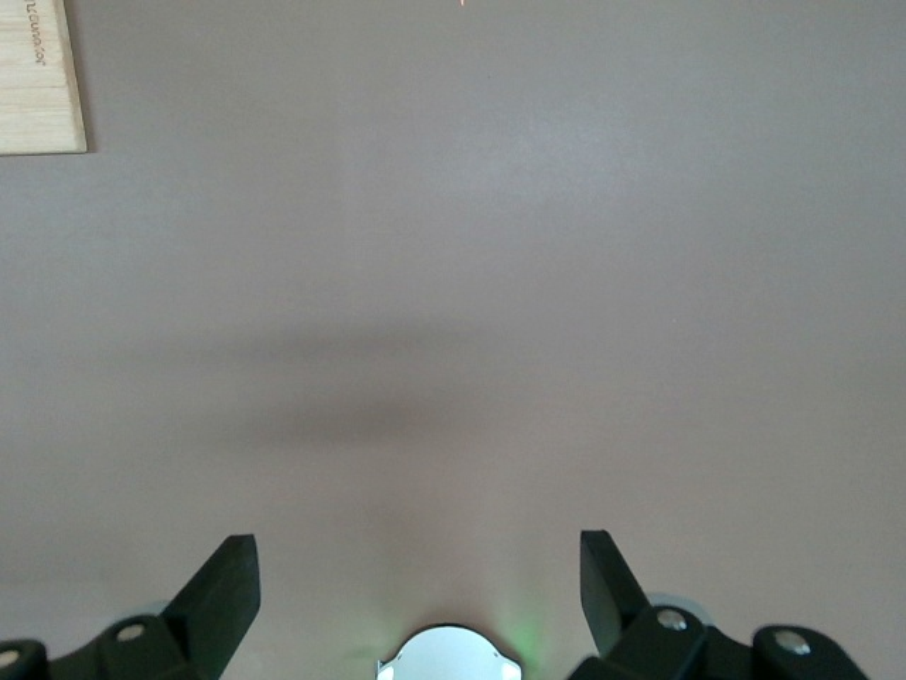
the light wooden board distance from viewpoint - 57.1 centimetres
